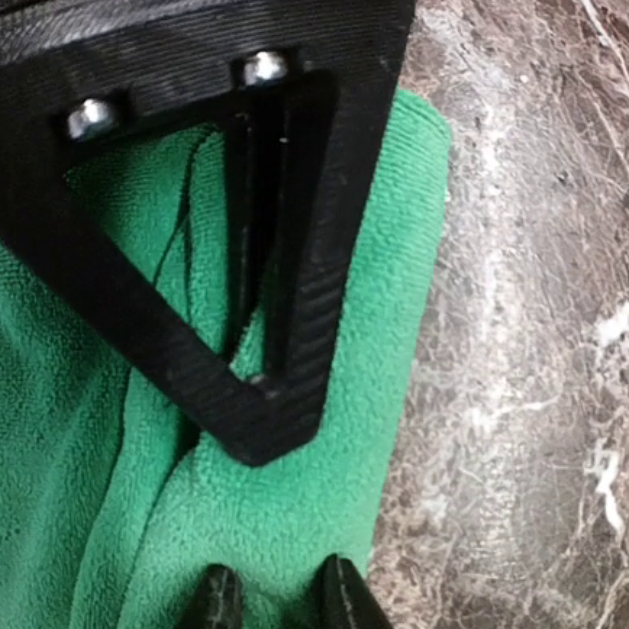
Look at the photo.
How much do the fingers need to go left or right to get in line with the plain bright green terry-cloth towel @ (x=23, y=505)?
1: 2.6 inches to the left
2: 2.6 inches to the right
1
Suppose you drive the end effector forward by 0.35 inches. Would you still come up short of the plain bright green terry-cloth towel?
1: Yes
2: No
1
